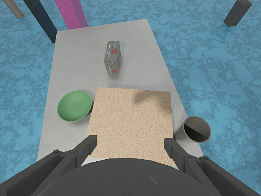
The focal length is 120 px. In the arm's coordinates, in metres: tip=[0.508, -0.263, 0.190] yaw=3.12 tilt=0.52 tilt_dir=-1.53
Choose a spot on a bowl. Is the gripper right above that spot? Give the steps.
Bowl: pixel (74, 106)
Going straight down, the gripper lands at: (132, 151)
Error right in the image ≈ -0.227 m
Error up in the image ≈ 0.156 m
Image right, in the arm's axes = (cos(yaw), sin(yaw)) = (cos(3.12), sin(3.12)) = (-1.000, 0.022)
Image up, in the arm's axes = (-sin(yaw), cos(yaw)) = (-0.022, -1.000)
Move = error right × image right + error up × image up = -0.227 × (-1.000, 0.022) + 0.156 × (-0.022, -1.000) = (0.224, -0.161) m
Goal = tip + move = (0.508, -0.263) + (0.224, -0.161) = (0.732, -0.424) m
Distance to move = √(0.224² + (-0.161)²) = 0.276 m
Lined up (within 0.02 m)? 0.276 ≥ 0.02, so no
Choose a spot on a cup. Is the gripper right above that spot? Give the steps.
Cup: pixel (193, 131)
Going straight down, the gripper lands at: (132, 151)
Error right in the image ≈ 0.185 m
Error up in the image ≈ 0.067 m
Image right, in the arm's axes = (cos(yaw), sin(yaw)) = (cos(3.12), sin(3.12)) = (-1.000, 0.022)
Image up, in the arm's axes = (-sin(yaw), cos(yaw)) = (-0.022, -1.000)
Move = error right × image right + error up × image up = 0.185 × (-1.000, 0.022) + 0.067 × (-0.022, -1.000) = (-0.186, -0.063) m
Goal = tip + move = (0.508, -0.263) + (-0.186, -0.063) = (0.322, -0.326) m
Distance to move = √((-0.186)² + (-0.063)²) = 0.196 m
Lined up (within 0.02 m)? 0.196 ≥ 0.02, so no
